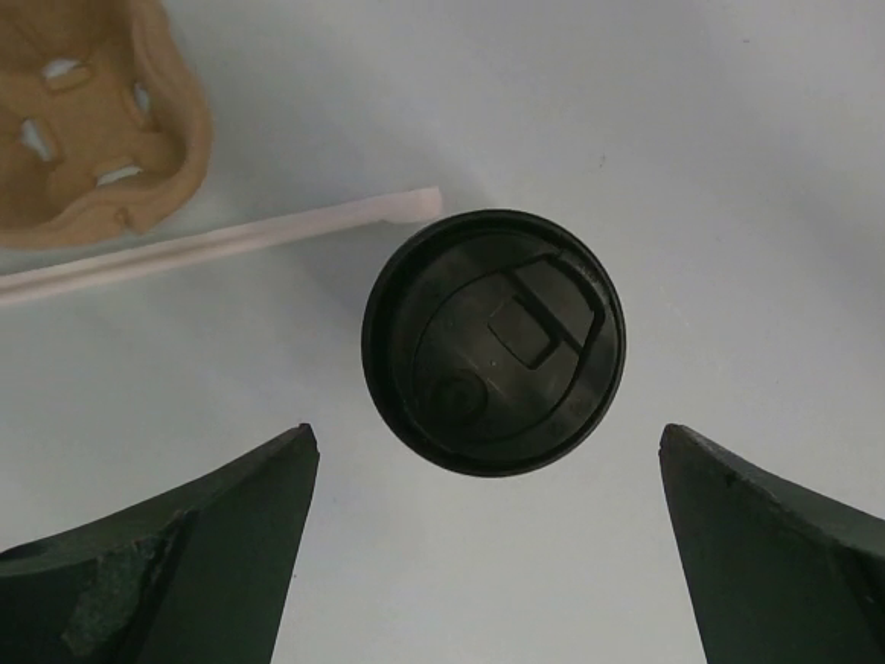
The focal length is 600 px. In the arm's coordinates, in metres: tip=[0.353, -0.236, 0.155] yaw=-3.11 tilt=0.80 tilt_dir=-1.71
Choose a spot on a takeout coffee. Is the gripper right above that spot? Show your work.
Takeout coffee: pixel (492, 341)
Where the gripper would land: (469, 419)
Offset right in the image ≈ 0.007 m
Offset up in the image ≈ 0.023 m
Image right, in the arm's axes = (cos(yaw), sin(yaw)) = (cos(-3.11), sin(-3.11)) = (-1.000, -0.032)
Image up, in the arm's axes = (-sin(yaw), cos(yaw)) = (0.032, -1.000)
Move = offset right · image right + offset up · image up = 0.007 · (-1.000, -0.032) + 0.023 · (0.032, -1.000) = (-0.006, -0.023) m
Target = tip + move = (0.353, -0.236) + (-0.006, -0.023) = (0.347, -0.259) m
Distance to move = √((-0.006)² + (-0.023)²) = 0.024 m
Lined up (within 0.02 m)? 0.024 ≥ 0.02, so no
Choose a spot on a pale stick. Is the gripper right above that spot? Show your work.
Pale stick: pixel (230, 244)
Where the gripper would land: (469, 419)
Offset right in the image ≈ -0.092 m
Offset up in the image ≈ 0.063 m
Image right, in the arm's axes = (cos(yaw), sin(yaw)) = (cos(-3.11), sin(-3.11)) = (-1.000, -0.032)
Image up, in the arm's axes = (-sin(yaw), cos(yaw)) = (0.032, -1.000)
Move = offset right · image right + offset up · image up = -0.092 · (-1.000, -0.032) + 0.063 · (0.032, -1.000) = (0.094, -0.060) m
Target = tip + move = (0.353, -0.236) + (0.094, -0.060) = (0.447, -0.296) m
Distance to move = √(0.094² + (-0.060)²) = 0.112 m
Lined up (within 0.02 m)? 0.112 ≥ 0.02, so no
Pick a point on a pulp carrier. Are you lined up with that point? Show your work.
Pulp carrier: pixel (92, 137)
Where the gripper would land: (469, 419)
Offset right in the image ≈ -0.144 m
Offset up in the image ≈ 0.106 m
Image right, in the arm's axes = (cos(yaw), sin(yaw)) = (cos(-3.11), sin(-3.11)) = (-1.000, -0.032)
Image up, in the arm's axes = (-sin(yaw), cos(yaw)) = (0.032, -1.000)
Move = offset right · image right + offset up · image up = -0.144 · (-1.000, -0.032) + 0.106 · (0.032, -1.000) = (0.147, -0.101) m
Target = tip + move = (0.353, -0.236) + (0.147, -0.101) = (0.500, -0.337) m
Distance to move = √(0.147² + (-0.101)²) = 0.178 m
Lined up (within 0.02 m)? 0.178 ≥ 0.02, so no
